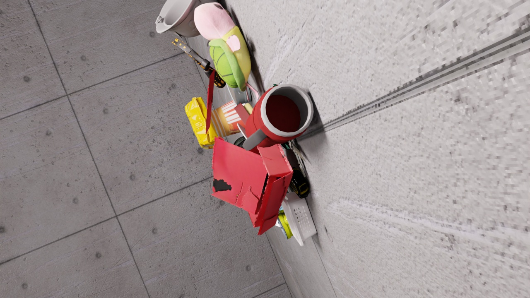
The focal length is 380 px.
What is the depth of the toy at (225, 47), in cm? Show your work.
Endpoints: (205, 3), (246, 90)
Physical size ≈ 21.7 cm
Apparent size = √((246 - 205)² + (90 - 3)²) = 96 px
Depth = focal length · physical size / apparent size = 380 · 21.7 / 96 = 85.9 cm
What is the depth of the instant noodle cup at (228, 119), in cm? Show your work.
Endpoints: (209, 129), (240, 117)
Physical size ≈ 11.3 cm
Apparent size = √((240 - 209)² + (129 - 117)²) = 33 px
Depth = focal length · physical size / apparent size = 380 · 11.3 / 33 = 130.1 cm
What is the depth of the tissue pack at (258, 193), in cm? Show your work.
Endpoints: (230, 203), (291, 169)
Physical size ≈ 20.8 cm
Apparent size = √((291 - 230)² + (203 - 169)²) = 70 px
Depth = focal length · physical size / apparent size = 380 · 20.8 / 70 = 112.9 cm
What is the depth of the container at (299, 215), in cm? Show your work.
Endpoints: (286, 193), (304, 241)
Physical size ≈ 12.8 cm
Apparent size = √((304 - 286)² + (241 - 193)²) = 51 px
Depth = focal length · physical size / apparent size = 380 · 12.8 / 51 = 95.4 cm
